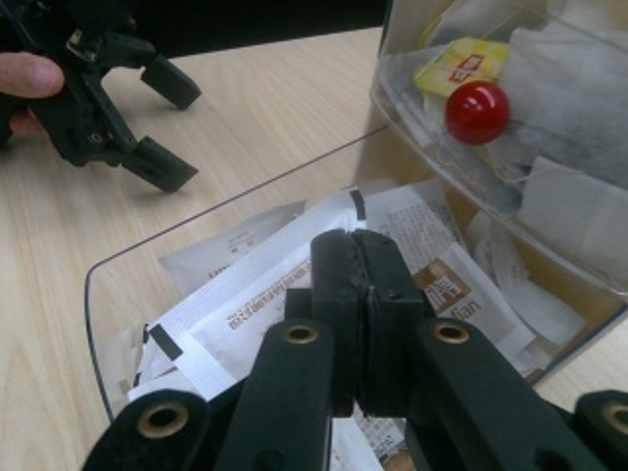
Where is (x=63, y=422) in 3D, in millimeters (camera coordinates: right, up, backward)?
(-107, -80, -181)

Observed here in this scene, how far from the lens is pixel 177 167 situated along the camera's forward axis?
0.836ft

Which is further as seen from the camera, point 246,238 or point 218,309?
point 246,238

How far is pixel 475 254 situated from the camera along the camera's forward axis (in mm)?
189

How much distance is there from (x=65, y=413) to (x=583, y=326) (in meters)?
0.21

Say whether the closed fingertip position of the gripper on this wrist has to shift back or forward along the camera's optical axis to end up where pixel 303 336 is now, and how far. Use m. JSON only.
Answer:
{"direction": "back", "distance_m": 0.039}

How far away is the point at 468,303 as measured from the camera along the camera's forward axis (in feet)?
0.56

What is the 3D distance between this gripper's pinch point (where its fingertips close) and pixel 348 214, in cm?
3.8

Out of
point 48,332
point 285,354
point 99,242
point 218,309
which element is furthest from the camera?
point 99,242

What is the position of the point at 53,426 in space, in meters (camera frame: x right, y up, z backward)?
(-0.111, -0.081, -0.179)

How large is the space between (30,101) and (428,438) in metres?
0.25

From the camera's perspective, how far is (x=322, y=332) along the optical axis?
0.234ft

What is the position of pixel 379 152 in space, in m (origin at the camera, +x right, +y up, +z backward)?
(0.032, 0.041, -0.210)

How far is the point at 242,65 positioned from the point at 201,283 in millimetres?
263

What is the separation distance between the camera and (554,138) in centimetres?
11.4

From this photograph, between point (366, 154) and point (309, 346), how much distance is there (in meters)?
0.15

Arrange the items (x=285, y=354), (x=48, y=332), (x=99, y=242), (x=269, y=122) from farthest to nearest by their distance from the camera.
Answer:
1. (x=269, y=122)
2. (x=99, y=242)
3. (x=48, y=332)
4. (x=285, y=354)

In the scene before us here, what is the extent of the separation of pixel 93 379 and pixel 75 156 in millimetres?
114

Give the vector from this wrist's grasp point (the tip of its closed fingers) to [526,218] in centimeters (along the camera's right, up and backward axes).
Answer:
(5.8, 1.2, -2.0)

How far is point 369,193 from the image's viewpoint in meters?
0.20

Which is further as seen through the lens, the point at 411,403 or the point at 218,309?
the point at 218,309

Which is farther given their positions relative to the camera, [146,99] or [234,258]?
[146,99]

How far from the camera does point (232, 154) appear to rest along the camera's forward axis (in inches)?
12.04

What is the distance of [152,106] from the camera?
33.0 cm

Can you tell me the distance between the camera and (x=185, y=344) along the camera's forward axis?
0.361 feet

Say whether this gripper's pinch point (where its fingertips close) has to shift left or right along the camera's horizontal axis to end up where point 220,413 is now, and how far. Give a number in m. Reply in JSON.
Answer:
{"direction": "left", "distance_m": 0.021}

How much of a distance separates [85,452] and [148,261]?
94 mm
